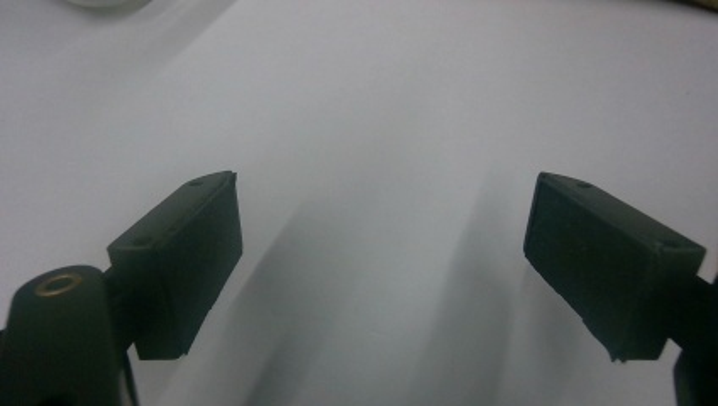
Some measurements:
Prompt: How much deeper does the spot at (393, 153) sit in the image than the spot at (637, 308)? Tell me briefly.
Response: The spot at (393, 153) is farther by 6.3 cm.

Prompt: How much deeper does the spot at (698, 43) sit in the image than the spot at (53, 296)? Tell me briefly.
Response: The spot at (698, 43) is farther by 10.2 cm.

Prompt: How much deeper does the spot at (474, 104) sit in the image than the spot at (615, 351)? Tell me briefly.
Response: The spot at (474, 104) is farther by 7.0 cm.

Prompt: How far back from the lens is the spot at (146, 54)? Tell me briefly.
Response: Roughly 14.7 cm from the viewpoint.

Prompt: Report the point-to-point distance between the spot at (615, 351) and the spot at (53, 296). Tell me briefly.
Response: About 10.2 cm, straight-line.

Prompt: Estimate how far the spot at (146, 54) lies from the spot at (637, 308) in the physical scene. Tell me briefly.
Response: Just about 17.7 cm.

